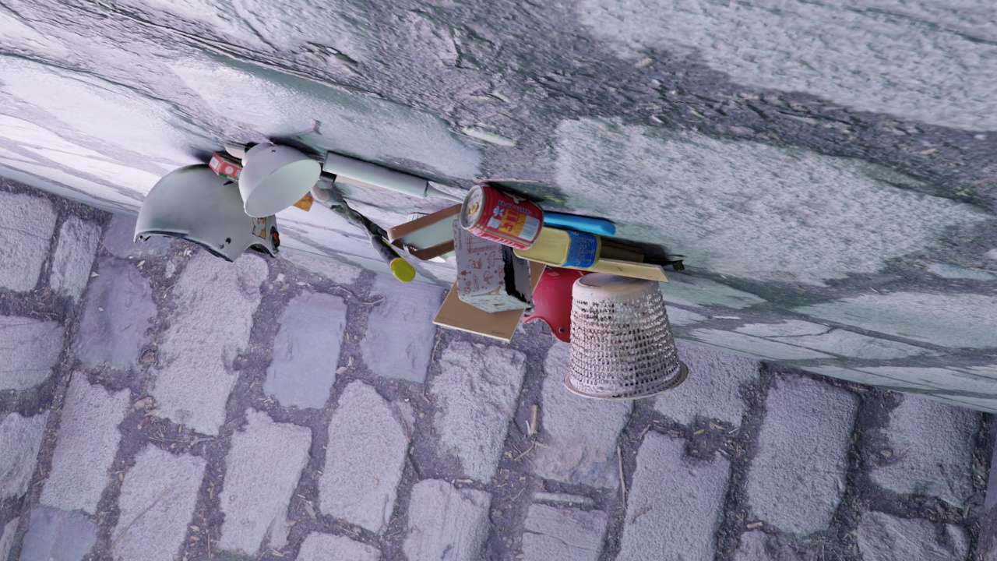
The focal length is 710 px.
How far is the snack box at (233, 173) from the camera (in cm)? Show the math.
Edge pixels: (210, 158), (311, 207)
True size ≈ 18.3 cm
Apparent size = √((311 - 210)² + (207 - 158)²) = 112 px
Distance = focal length · true size / apparent size = 710 · 18.3 / 112 = 116.0 cm
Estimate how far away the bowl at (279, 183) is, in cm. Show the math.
Edge pixels: (239, 176), (320, 176)
True size ≈ 11.0 cm
Apparent size = 320 - 239 = 81 px
Distance = focal length · true size / apparent size = 710 · 11.0 / 81 = 96.4 cm
